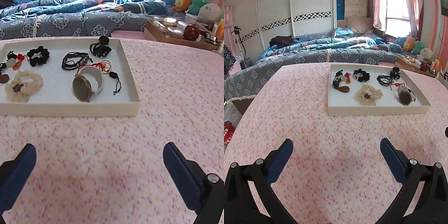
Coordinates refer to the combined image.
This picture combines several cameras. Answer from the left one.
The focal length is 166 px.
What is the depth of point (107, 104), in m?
0.253
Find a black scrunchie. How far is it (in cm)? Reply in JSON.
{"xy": [38, 56], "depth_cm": 40.5}
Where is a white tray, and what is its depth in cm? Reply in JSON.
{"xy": [50, 109], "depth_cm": 25.6}
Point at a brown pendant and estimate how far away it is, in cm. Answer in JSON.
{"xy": [3, 79], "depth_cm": 32.9}
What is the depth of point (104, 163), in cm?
21.7
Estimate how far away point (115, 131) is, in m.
0.256
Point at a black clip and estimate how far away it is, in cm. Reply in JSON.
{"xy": [100, 47], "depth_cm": 39.5}
